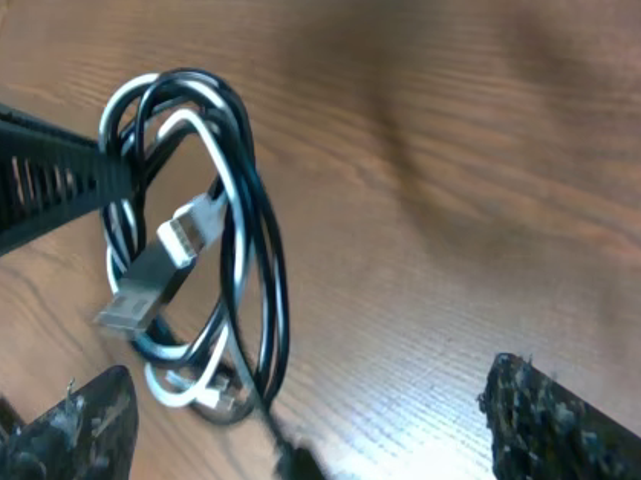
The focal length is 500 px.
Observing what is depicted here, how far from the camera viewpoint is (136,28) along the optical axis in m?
0.56

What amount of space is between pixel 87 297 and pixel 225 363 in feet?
1.40

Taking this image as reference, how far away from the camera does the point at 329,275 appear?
374 millimetres

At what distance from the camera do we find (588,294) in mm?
281

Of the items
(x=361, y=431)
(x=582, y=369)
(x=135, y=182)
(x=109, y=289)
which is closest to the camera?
(x=135, y=182)

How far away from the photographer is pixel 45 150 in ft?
0.64

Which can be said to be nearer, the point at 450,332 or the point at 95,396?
the point at 95,396

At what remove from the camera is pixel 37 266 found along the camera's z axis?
2.011 feet

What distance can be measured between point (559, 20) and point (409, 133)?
113 millimetres

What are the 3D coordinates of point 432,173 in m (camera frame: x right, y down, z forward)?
(0.076, -0.045, 0.341)

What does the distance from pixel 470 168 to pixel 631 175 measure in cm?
8.9

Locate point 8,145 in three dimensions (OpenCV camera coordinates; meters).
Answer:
(-0.123, -0.037, 0.189)

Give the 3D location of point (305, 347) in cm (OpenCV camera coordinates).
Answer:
(-1.2, 8.2, 37.7)

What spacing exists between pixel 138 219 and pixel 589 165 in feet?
0.81

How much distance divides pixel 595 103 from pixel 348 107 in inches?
6.66

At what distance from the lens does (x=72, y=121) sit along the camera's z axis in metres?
0.61

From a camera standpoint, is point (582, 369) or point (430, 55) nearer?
point (582, 369)

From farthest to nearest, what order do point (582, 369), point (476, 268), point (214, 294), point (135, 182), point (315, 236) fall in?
point (214, 294) → point (315, 236) → point (476, 268) → point (582, 369) → point (135, 182)

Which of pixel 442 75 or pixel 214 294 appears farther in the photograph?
pixel 214 294

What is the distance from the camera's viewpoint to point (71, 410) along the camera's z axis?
7.6 cm

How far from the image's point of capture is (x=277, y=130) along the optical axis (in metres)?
0.42

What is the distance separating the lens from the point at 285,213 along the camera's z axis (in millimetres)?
406

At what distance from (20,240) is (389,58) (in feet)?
0.92
